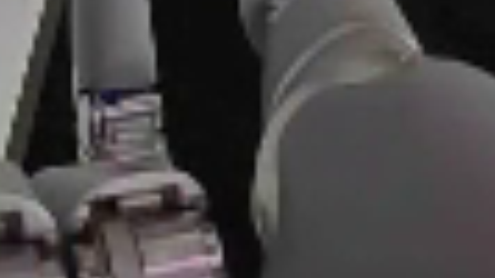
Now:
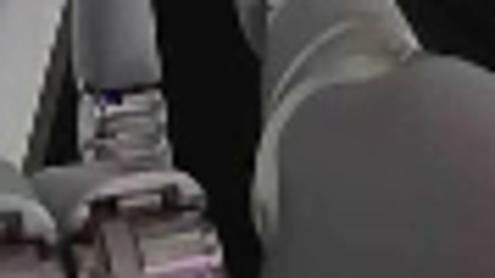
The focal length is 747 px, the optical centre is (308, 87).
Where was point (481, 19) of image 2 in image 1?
[472, 14]
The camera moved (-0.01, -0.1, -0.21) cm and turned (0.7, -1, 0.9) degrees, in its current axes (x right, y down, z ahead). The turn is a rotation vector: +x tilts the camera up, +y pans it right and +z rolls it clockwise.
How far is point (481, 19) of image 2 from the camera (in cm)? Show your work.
Same point in image 1: (472, 14)
Lens distortion: too large to triangulate
Estimated depth ≈ 105.3 cm
